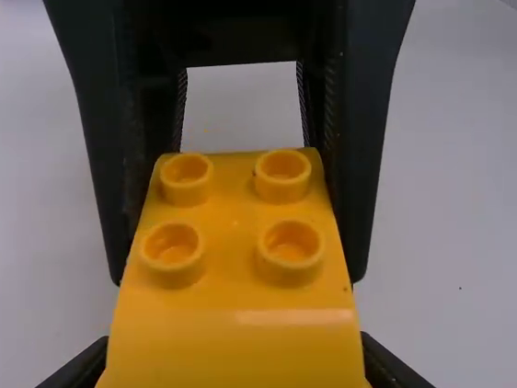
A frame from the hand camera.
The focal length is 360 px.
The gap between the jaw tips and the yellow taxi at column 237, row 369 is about 50 mm.
